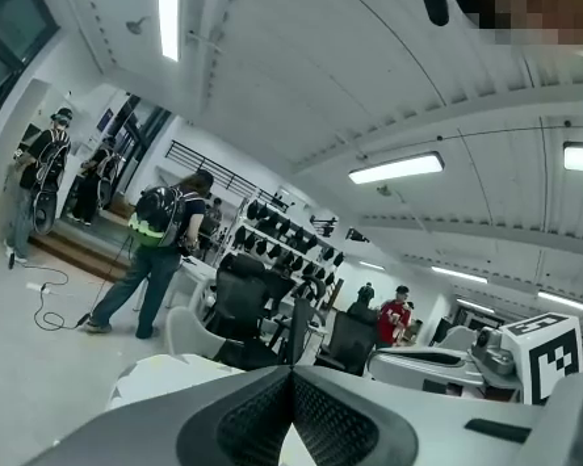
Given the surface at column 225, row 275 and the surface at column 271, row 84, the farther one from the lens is the surface at column 271, row 84.
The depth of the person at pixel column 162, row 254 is 143 cm.
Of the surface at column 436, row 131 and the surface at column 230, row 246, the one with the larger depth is the surface at column 230, row 246.
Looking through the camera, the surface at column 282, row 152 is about 336 cm away.
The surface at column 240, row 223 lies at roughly 269 cm from the camera.
